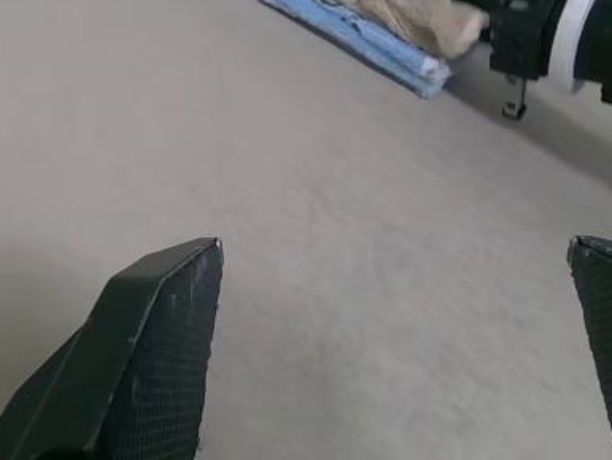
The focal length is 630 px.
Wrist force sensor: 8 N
Question: Could you work out the distance between the point at [447, 438] and the light-blue cloth at [321, 11]? In millimetres, please. Number only.
Answer: 255

Question: Find the depth of the light-blue cloth at [321, 11]. In millimetres, please. Number only.
Answer: 360

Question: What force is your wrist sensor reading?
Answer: 8 N

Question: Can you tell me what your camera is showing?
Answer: My two dark gripper fingers are spread over a plain pale surface, with a folded fabric-like item, something tan and part of a black and white device at the top.

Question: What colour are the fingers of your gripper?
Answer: Black or very dark

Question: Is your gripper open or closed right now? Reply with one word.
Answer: Open

Question: Please report the distance between the lens and the point at [447, 438]. In millimetres, please. Number only.
Answer: 196

